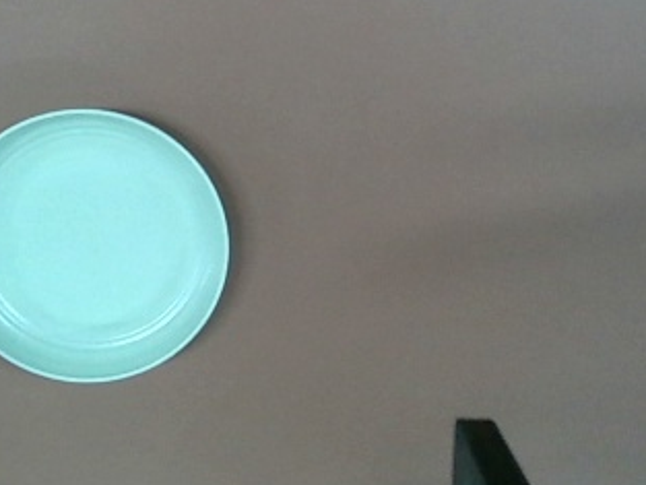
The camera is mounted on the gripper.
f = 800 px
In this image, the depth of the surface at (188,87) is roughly 553 millimetres.
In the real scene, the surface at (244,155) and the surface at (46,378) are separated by 226 millimetres, point to point.
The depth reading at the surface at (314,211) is 591 millimetres.
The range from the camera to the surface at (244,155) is 573 millimetres.
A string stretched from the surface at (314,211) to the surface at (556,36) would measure 217 millimetres.
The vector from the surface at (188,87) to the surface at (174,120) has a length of 26 millimetres.
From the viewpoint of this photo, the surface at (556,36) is 574 millimetres away.
